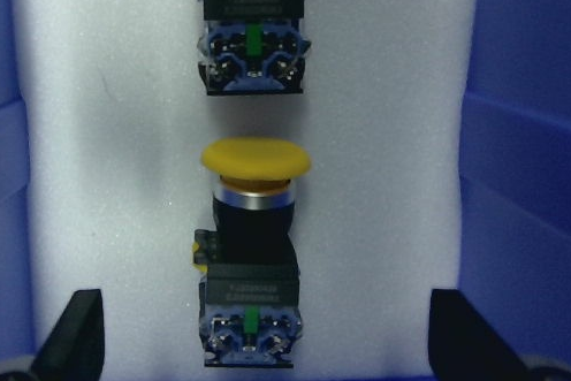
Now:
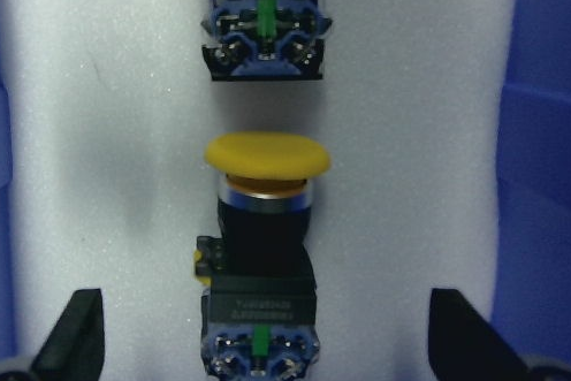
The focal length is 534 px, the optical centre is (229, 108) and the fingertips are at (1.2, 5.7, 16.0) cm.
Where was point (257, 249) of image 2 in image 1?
[247, 241]
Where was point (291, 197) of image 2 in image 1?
[277, 195]
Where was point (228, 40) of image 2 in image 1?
[221, 60]
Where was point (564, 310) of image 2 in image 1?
[514, 293]
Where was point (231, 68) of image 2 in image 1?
[224, 84]
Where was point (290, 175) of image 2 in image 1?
[276, 176]
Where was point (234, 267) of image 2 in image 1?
[227, 257]
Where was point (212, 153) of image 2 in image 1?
[207, 157]
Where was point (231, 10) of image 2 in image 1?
[224, 34]
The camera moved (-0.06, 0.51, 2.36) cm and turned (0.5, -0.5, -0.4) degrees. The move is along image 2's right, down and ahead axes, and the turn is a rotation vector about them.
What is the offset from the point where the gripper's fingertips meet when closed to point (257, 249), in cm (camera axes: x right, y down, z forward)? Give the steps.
In image 1: (247, 241)
Lens distortion: small
Without the rotation = (247, 241) rotated by (-0.5, 0.5, 0.4) degrees = (251, 246)
Parallax in x = 251 - 257 = -6 px, too small to triangulate
Depth by eye ~ 16.1 cm
Right of the camera = (x - centre x) * depth / focal length = (257 - 229) * 16.1 / 534 = 0.8 cm
Down from the camera = (y - centre y) * depth / focal length = (249 - 108) * 16.1 / 534 = 4.3 cm
Offset = (right, down, depth) - fingertips = (0.8, 4.3, 16.1) - (1.2, 5.7, 16.0) = (-0.4, -1.4, 0.1) cm
Would the fingertips close on that exact spot? maybe
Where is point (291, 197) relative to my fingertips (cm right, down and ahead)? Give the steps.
In image 1: (277, 195)
Lens distortion: small
Without the rotation = (277, 195) rotated by (-0.5, 0.5, 0.4) degrees = (281, 200)
Parallax in x = 281 - 291 = -10 px
Pixels from centre = 281 - 229 = 52 px
Depth = (focal length * move right - pixels from centre * move ahead) / parallax = (534 * (-0.06) - 52 * 2.36) / (-10) = (-32.04 - 122.72) / (-10) = -154.76 / (-10) = 15.5 cm
Right of the camera = (x - centre x) * depth / focal length = (291 - 229) * 15.5 / 534 = 1.8 cm
Down from the camera = (y - centre y) * depth / focal length = (197 - 108) * 15.5 / 534 = 2.6 cm
Offset = (right, down, depth) - fingertips = (1.8, 2.6, 15.5) - (1.2, 5.7, 16.0) = (0.6, -3.1, -0.5) cm
Would the fingertips close on that exact spot? no
